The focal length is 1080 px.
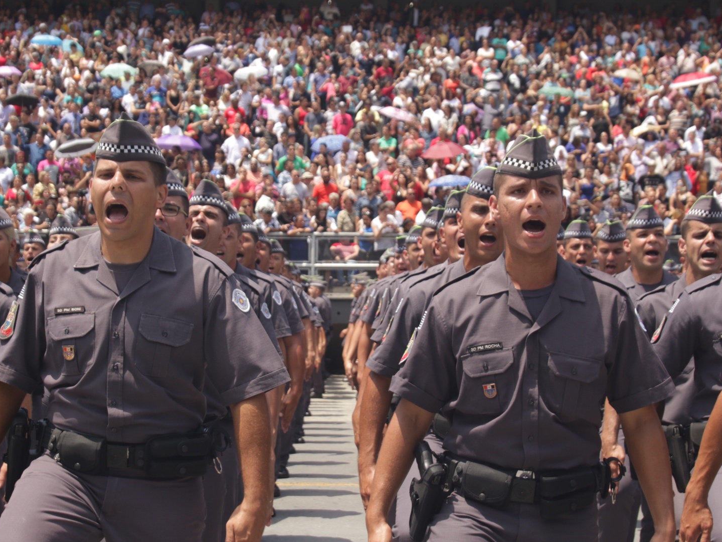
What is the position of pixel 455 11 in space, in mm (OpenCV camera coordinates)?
(2871, -7935, 33190)

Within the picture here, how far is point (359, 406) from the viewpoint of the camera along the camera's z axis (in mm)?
7141

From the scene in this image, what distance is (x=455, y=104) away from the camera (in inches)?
1020

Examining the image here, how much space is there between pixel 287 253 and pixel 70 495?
617 inches

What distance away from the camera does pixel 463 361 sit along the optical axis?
4.26 meters

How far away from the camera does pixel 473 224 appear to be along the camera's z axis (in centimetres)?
665

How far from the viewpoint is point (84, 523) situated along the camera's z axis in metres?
4.08

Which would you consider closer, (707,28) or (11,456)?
(11,456)

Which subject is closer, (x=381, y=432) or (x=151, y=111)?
(x=381, y=432)

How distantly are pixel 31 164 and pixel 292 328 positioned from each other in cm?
1499

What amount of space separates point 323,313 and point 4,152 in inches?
314

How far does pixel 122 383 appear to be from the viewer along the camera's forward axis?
4211mm

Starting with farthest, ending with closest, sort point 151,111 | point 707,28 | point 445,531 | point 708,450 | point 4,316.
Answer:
point 707,28 → point 151,111 → point 4,316 → point 708,450 → point 445,531

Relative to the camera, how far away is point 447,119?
25326 millimetres

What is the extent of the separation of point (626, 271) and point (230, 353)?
5.63 meters

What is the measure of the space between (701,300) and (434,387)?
237 centimetres

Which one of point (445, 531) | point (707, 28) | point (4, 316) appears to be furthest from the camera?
point (707, 28)

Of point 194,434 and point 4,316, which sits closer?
point 194,434

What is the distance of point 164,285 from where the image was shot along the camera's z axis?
437 cm

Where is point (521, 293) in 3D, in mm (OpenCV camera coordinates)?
(637, 91, 4315)

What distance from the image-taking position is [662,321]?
6.31 metres

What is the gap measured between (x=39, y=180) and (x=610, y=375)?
1941 cm

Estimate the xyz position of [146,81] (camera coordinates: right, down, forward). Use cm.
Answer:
(-535, -472, 2681)
